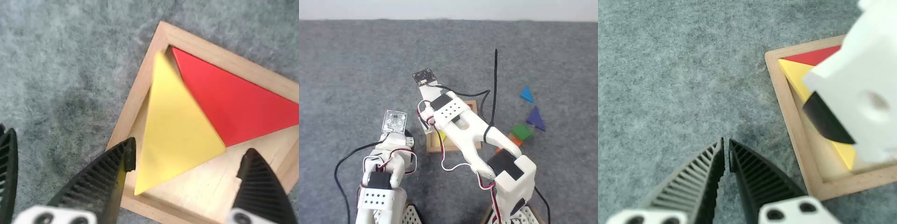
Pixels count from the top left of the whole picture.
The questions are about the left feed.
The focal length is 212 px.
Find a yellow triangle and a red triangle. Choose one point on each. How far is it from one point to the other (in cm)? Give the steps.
Yellow triangle: pixel (177, 131), depth ≈ 13.3 cm
Red triangle: pixel (233, 103), depth ≈ 12.9 cm
Gap across the image ≈ 3.8 cm
Depth gap = 13.3 - 12.9 = 0.4 cm
Total distance = √(gap across the image² + depth gap²) = √(3.8² + 0.4²) = 3.8 cm
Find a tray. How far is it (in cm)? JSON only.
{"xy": [140, 89], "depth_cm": 13.3}
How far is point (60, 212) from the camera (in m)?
0.073
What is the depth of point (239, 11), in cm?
12.5
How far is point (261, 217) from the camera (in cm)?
7.4
